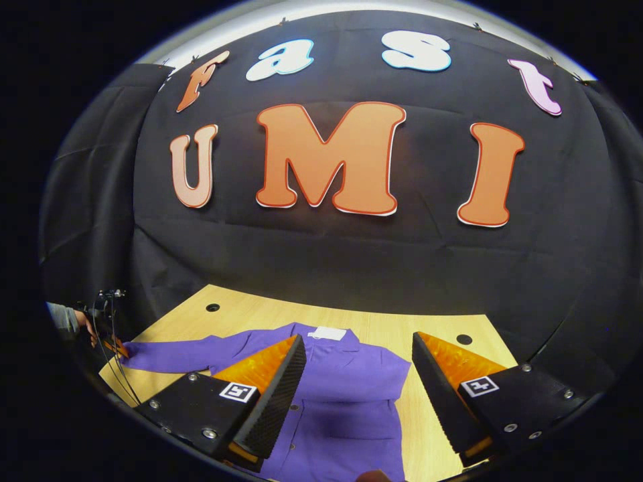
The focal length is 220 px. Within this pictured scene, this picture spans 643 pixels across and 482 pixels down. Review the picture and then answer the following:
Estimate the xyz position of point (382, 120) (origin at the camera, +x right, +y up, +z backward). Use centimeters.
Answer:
(11.7, 29.0, -37.5)

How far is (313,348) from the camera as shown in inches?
19.10

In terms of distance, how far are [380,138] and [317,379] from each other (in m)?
0.591

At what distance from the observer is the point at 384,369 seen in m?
0.394

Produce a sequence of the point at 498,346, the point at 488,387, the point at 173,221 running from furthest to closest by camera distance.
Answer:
the point at 173,221, the point at 498,346, the point at 488,387

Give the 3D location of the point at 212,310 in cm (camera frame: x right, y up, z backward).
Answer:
(-37.6, -25.7, -62.6)

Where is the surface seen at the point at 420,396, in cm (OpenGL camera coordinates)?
(19.1, -37.1, -29.9)

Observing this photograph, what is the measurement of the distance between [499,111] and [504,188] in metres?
0.225

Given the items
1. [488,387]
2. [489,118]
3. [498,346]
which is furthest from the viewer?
[498,346]

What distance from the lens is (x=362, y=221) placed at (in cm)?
49.7

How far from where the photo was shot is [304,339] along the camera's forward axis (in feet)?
1.714

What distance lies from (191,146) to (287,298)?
2.147 ft

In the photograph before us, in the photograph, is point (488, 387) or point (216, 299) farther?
point (216, 299)

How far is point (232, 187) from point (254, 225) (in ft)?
0.448

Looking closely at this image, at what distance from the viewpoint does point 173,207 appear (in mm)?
629

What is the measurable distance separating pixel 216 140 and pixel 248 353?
0.625m

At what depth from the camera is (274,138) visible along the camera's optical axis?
1.462 feet

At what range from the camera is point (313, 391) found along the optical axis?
1.064 ft

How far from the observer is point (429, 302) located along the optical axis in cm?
58.3

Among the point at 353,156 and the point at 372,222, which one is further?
the point at 372,222

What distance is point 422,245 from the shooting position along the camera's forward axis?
19.33 inches

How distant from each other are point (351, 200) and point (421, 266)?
0.889ft
